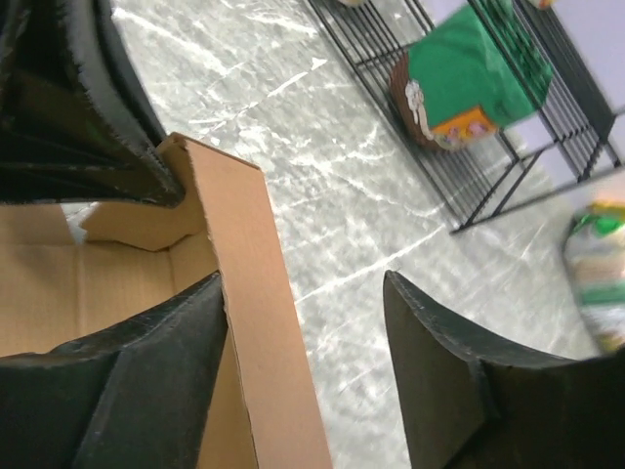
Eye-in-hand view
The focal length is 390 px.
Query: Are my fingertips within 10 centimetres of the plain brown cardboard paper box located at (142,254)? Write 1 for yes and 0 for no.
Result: 0
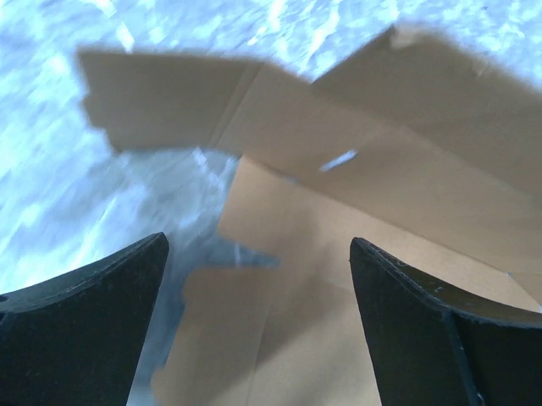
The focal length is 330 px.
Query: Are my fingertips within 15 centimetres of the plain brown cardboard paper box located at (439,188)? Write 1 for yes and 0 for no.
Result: 1
